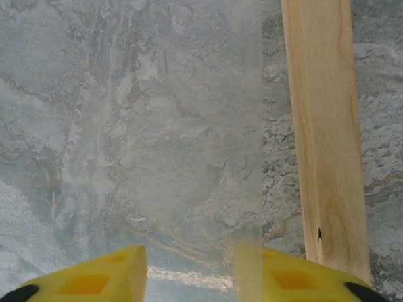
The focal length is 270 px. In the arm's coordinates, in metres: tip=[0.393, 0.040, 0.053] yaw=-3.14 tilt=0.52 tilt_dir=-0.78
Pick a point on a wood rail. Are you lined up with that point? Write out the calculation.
Wood rail: pixel (322, 129)
Going straight down, the gripper lands at: (218, 222)
Offset right in the picture ≈ 0.043 m
Offset up in the picture ≈ 0.044 m
Picture right, in the arm's axes = (cos(yaw), sin(yaw)) = (cos(-3.14), sin(-3.14)) = (-1.000, -0.002)
Picture up, in the arm's axes = (-sin(yaw), cos(yaw)) = (0.002, -1.000)
Move = offset right * picture right + offset up * picture up = 0.043 * (-1.000, -0.002) + 0.044 * (0.002, -1.000) = (-0.043, -0.044) m
Target = tip + move = (0.393, 0.040) + (-0.043, -0.044) = (0.350, -0.004) m
Length of the move = sqrt((-0.043)^2 + (-0.044)^2) = 0.062 m
Lined up (within 0.02 m)? 0.062 >= 0.02, so no
